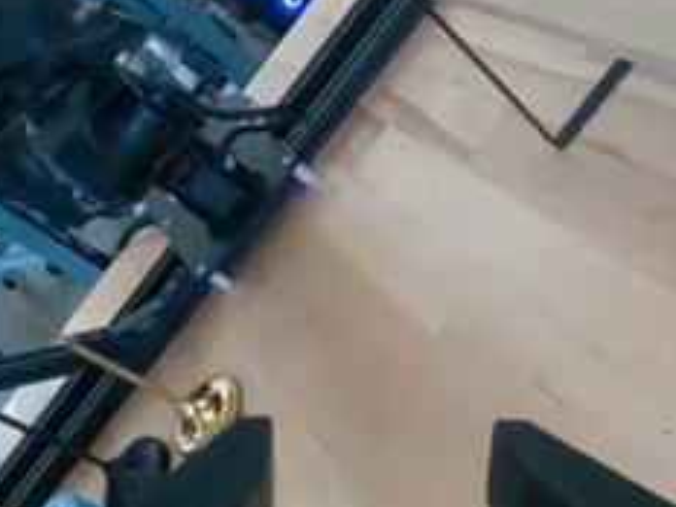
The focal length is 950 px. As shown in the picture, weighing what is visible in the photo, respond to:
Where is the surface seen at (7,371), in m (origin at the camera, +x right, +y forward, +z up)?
(-0.257, 0.719, -0.092)

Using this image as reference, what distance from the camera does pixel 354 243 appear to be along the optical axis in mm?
656

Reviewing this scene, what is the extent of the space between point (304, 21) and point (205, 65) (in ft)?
4.500

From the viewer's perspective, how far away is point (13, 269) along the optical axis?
334.7 centimetres

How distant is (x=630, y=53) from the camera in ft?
1.126

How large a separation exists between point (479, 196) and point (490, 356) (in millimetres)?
120

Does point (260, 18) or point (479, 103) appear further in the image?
point (260, 18)

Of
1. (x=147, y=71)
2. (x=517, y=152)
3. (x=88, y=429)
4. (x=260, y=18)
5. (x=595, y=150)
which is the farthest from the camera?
(x=260, y=18)

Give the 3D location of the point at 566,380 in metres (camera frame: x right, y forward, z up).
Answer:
(0.112, 0.467, -0.063)

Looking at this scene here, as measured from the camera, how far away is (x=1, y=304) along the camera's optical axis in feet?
11.291

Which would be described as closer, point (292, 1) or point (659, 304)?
point (659, 304)

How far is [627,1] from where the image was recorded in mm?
350

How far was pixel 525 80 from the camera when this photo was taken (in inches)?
24.23

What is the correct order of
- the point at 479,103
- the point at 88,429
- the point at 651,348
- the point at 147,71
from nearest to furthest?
the point at 651,348, the point at 479,103, the point at 147,71, the point at 88,429

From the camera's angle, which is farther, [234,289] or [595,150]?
[234,289]

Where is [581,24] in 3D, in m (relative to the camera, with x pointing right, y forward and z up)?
(0.091, 0.363, 0.086)

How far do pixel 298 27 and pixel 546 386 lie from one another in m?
0.528

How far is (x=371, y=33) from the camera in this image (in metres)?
0.762

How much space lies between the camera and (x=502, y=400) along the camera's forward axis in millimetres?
488

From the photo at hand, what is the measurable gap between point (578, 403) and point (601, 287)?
0.209ft

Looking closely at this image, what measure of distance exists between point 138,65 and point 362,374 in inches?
11.42

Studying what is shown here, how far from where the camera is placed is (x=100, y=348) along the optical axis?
74.7cm

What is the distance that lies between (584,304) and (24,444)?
534mm
